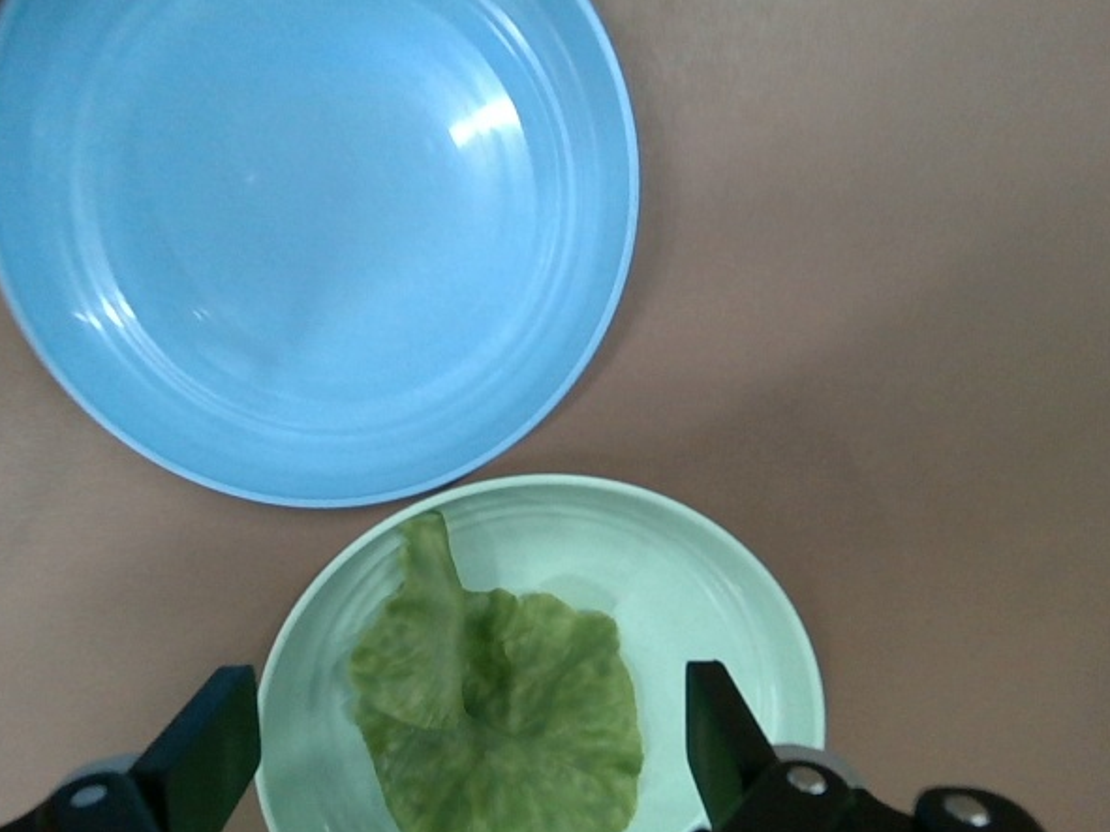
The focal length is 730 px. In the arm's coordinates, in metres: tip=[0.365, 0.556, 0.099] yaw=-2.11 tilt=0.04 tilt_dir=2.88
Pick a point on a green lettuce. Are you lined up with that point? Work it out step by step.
Green lettuce: pixel (496, 714)
Spot straight below the gripper: (484, 537)
Offset right in the image: about 0.004 m
Offset up in the image: about -0.064 m
Image right, in the arm's axes = (cos(yaw), sin(yaw)) = (cos(-2.11), sin(-2.11)) = (-0.513, -0.858)
Image up, in the arm's axes = (-sin(yaw), cos(yaw)) = (0.858, -0.513)
Move = offset right * image right + offset up * image up = 0.004 * (-0.513, -0.858) + (-0.064) * (0.858, -0.513) = (-0.057, 0.029) m
Target = tip + move = (0.365, 0.556) + (-0.057, 0.029) = (0.308, 0.585) m
Length of the move = sqrt((-0.057)^2 + 0.029^2) = 0.064 m
Lined up (within 0.02 m)? 0.064 >= 0.02, so no
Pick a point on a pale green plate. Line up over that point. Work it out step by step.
Pale green plate: pixel (740, 601)
Spot straight below the gripper: (484, 537)
Offset right in the image: about 0.091 m
Offset up in the image: about -0.023 m
Image right, in the arm's axes = (cos(yaw), sin(yaw)) = (cos(-2.11), sin(-2.11)) = (-0.513, -0.858)
Image up, in the arm's axes = (-sin(yaw), cos(yaw)) = (0.858, -0.513)
Move = offset right * image right + offset up * image up = 0.091 * (-0.513, -0.858) + (-0.023) * (0.858, -0.513) = (-0.066, -0.066) m
Target = tip + move = (0.365, 0.556) + (-0.066, -0.066) = (0.299, 0.490) m
Length of the move = sqrt((-0.066)^2 + (-0.066)^2) = 0.093 m
Lined up to begin with (within 0.02 m)? 0.093 >= 0.02, so no
